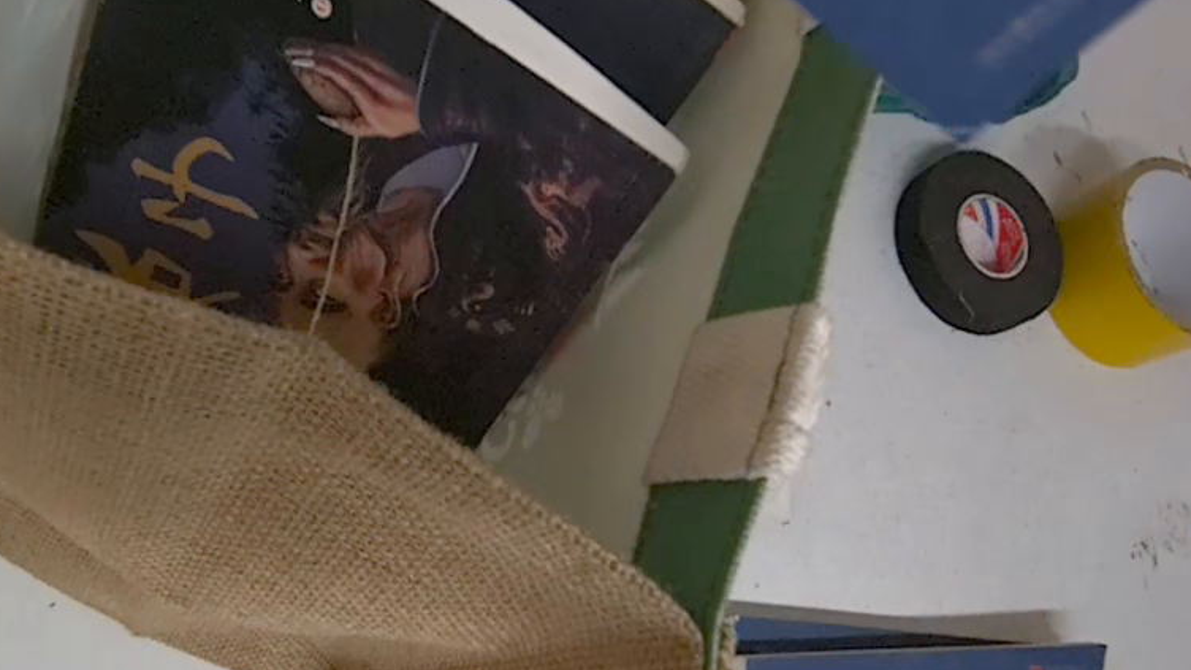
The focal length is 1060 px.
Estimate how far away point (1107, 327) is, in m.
0.528
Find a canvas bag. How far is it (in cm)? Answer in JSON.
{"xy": [154, 445], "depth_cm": 20.9}
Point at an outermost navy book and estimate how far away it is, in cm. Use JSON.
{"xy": [344, 156], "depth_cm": 26.4}
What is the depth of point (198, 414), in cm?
19.4
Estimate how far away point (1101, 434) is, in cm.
53.8
